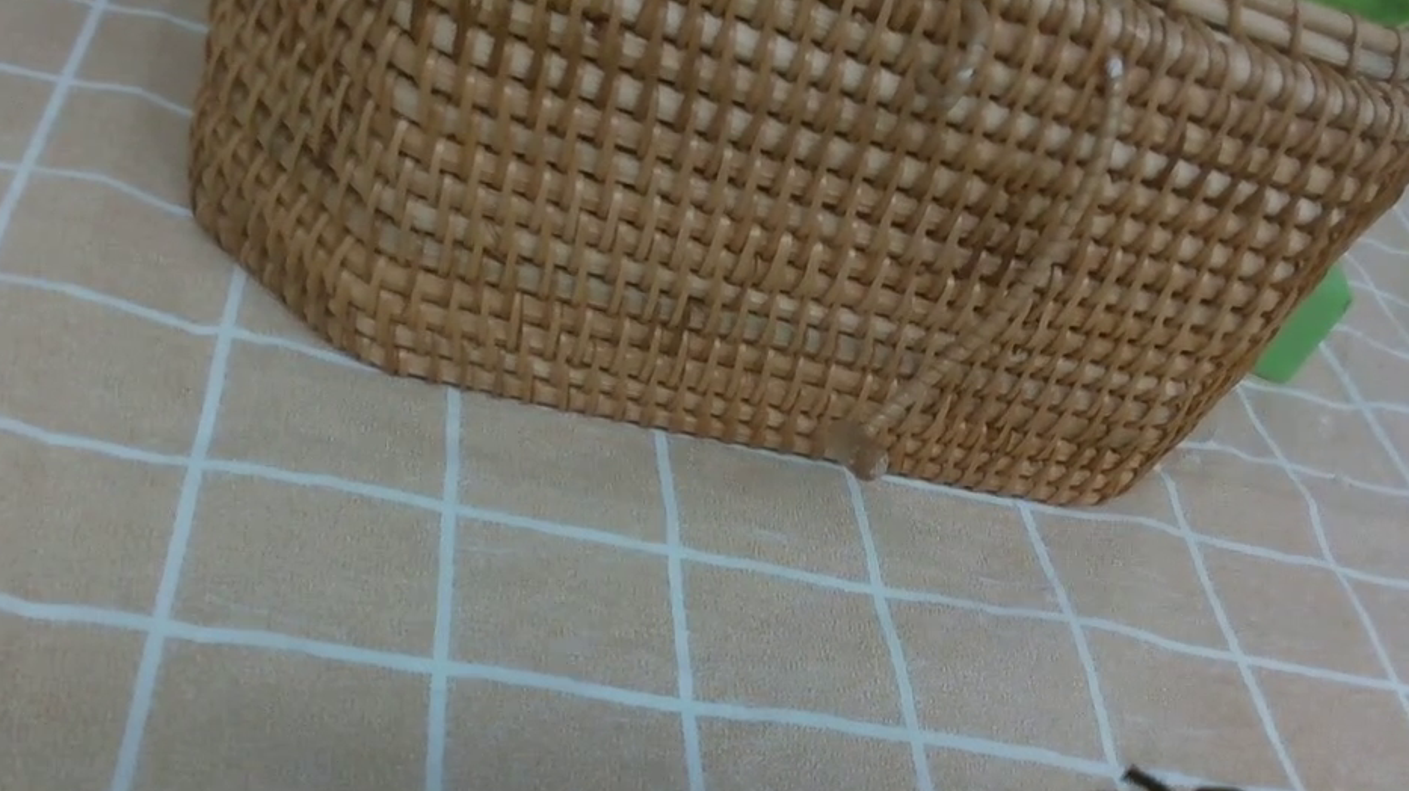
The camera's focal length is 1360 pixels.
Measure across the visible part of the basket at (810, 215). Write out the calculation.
Real size ≈ 23.9 cm
Edges: (219, 246), (1347, 246)
Size in the image = 1347 - 219 = 1128 px
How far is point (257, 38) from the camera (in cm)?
26.7
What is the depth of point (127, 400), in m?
0.259
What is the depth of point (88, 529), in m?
0.236
